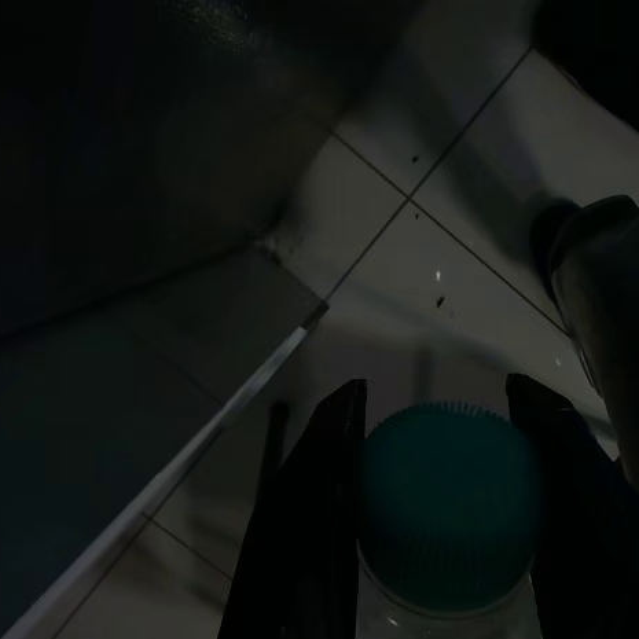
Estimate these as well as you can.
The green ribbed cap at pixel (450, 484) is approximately 2.6 cm in width.
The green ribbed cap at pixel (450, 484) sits 7.9 cm from the camera.
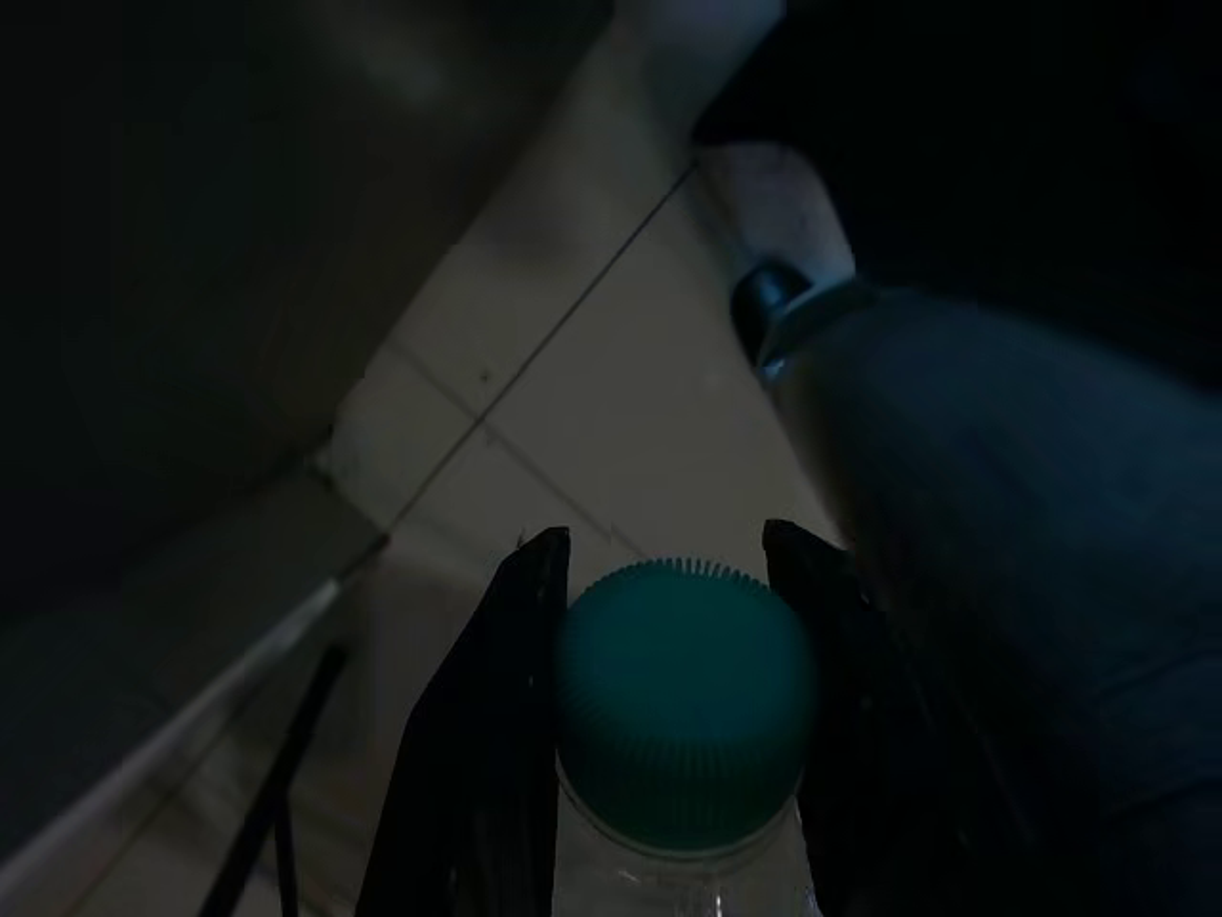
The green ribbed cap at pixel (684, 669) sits 7.8 cm from the camera.
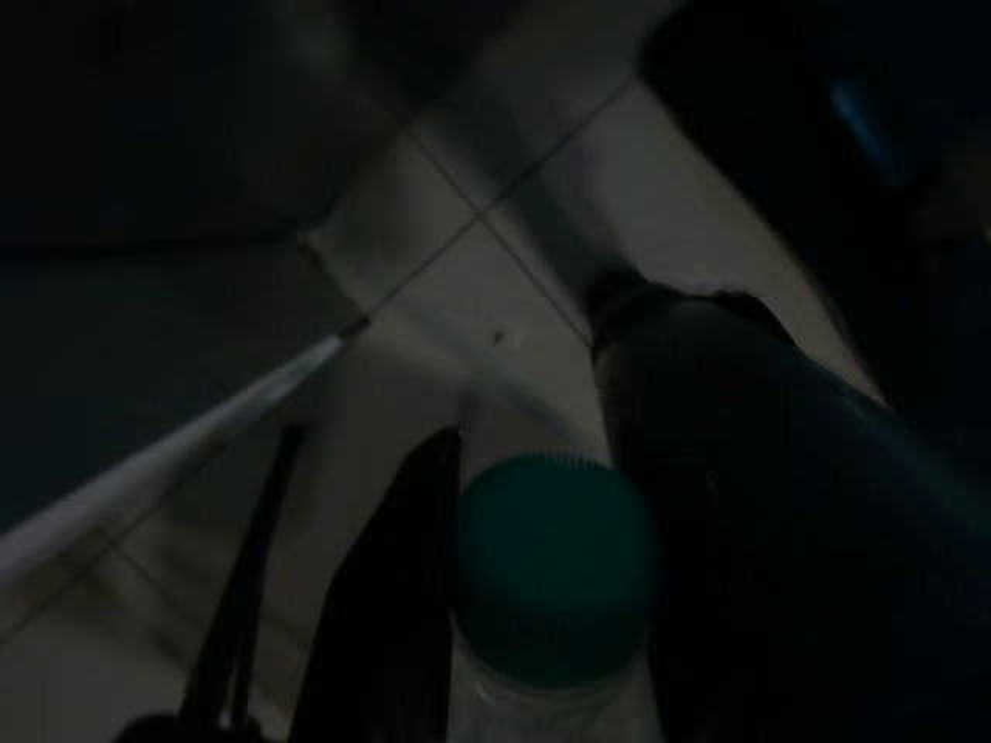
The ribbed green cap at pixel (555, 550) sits 8.0 cm from the camera.
